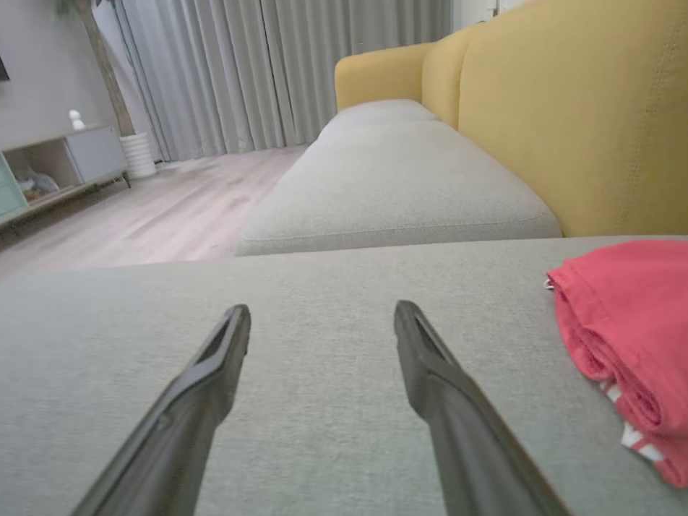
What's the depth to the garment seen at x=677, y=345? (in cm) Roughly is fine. Approximately 18 centimeters.
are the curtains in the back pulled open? no, they're drawn closed
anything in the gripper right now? No, the jaws are open and empty.
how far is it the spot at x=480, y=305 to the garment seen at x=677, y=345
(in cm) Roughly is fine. Approximately 12 centimeters.
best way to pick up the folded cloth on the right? Pinch through all the folded layers and lift slowly so it doesn't come unfolded.
